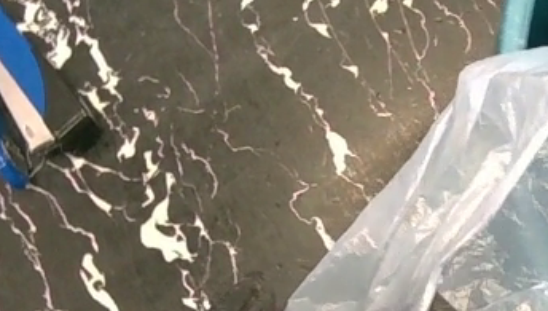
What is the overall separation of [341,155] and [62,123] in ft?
0.576

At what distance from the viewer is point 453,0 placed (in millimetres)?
452

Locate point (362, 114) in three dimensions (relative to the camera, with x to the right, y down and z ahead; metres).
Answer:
(0.059, -0.027, 0.448)

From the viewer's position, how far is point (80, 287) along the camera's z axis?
45.4 centimetres

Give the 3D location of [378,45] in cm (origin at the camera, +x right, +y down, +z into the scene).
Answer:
(7.0, -7.2, 45.4)

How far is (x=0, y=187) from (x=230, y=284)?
0.539 ft

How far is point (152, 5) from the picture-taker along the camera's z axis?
0.476 m

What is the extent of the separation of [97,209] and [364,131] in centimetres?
18.0

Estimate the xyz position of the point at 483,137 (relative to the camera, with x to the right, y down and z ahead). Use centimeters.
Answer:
(4.7, -0.4, 15.1)

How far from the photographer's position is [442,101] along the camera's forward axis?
44.3cm

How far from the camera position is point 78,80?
0.475 metres

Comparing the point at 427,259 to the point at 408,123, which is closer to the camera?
the point at 427,259

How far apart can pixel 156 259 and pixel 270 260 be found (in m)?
0.073

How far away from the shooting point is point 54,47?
48.0 centimetres

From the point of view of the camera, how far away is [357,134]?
17.59 inches

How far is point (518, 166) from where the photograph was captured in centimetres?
14.7

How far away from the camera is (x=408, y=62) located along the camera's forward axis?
17.70 inches

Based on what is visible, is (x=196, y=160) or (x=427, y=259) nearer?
(x=427, y=259)

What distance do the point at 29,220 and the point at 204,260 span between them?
11.8 centimetres

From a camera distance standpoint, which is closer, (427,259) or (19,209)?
(427,259)

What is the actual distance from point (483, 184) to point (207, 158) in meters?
0.322
